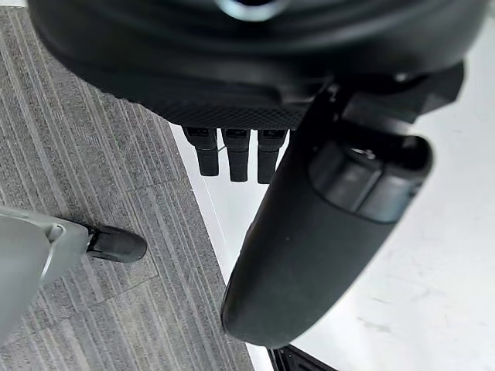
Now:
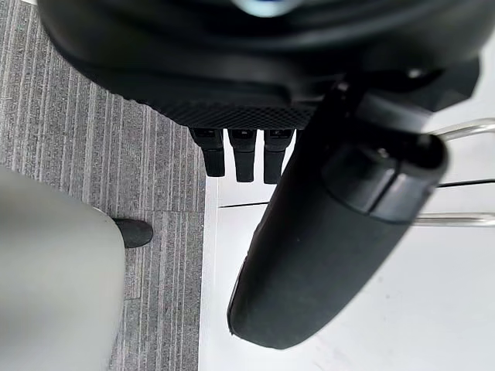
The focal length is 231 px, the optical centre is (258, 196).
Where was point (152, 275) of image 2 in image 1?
[161, 251]
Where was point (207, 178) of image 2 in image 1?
[178, 140]
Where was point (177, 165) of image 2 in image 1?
[139, 135]
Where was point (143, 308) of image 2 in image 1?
[165, 282]
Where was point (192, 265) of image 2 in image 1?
[197, 230]
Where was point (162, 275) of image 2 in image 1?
[171, 248]
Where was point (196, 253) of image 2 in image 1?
[196, 217]
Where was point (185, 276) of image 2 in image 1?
[193, 242]
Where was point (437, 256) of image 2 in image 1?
hidden
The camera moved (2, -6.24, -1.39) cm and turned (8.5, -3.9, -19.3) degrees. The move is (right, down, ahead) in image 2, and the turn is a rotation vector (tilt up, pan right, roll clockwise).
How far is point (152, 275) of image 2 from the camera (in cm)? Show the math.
In image 1: (161, 251)
Lens distortion: small
With the camera's turn undone = (161, 251) rotated by (-8.5, 3.9, 19.3) degrees = (157, 252)
Disparity in y = 252 - 275 = -23 px
Pixels from centre = 252 - 196 = 56 px
Depth = (focal length * move down - pixels from centre * move ahead) / disparity = (231 * (-6.24) - 56 * (-1.39)) / (-23) = (-1441.44 - (-77.84)) / (-23) = -1363.6 / (-23) = 59.3 cm
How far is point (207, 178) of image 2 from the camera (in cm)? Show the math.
In image 1: (178, 140)
Lens distortion: small
With the camera's turn undone = (178, 140) rotated by (-8.5, 3.9, 19.3) degrees = (213, 156)
Disparity in y = 156 - 178 = -22 px
Pixels from centre = 156 - 196 = -40 px
Depth = (focal length * move down - pixels from centre * move ahead) / disparity = (231 * (-6.24) - (-40) * (-1.39)) / (-22) = (-1441.44 - 55.6) / (-22) = -1497.04 / (-22) = 68.0 cm
